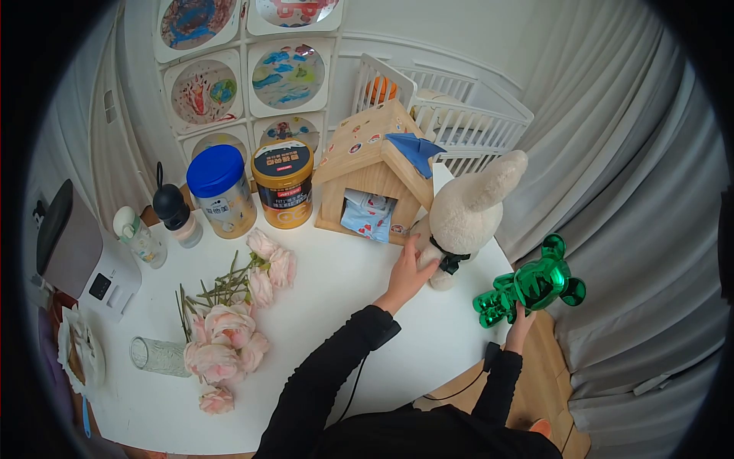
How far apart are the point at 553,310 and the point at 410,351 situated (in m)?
1.85

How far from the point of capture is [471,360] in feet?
1.51

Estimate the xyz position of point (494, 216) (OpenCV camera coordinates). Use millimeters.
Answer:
(193, -49, 364)

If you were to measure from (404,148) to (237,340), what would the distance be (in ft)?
1.46

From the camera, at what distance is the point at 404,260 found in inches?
17.53

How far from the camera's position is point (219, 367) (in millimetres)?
278

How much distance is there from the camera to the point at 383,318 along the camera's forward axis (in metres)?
0.40

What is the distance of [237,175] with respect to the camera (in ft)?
1.21

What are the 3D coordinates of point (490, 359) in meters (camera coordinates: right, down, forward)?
(0.248, 0.260, 0.445)

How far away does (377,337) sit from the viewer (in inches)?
15.18

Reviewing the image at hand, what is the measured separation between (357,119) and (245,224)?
0.36 metres

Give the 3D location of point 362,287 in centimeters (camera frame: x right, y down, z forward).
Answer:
(-3.8, 8.4, 46.2)

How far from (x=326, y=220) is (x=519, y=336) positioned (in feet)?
1.66

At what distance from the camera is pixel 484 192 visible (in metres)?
0.30

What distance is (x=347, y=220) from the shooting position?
49.9 centimetres

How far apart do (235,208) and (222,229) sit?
0.07 meters

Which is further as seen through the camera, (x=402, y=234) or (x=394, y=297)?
(x=402, y=234)

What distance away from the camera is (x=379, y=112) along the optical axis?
442 millimetres

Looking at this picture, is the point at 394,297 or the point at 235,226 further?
the point at 235,226

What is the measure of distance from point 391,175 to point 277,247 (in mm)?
265
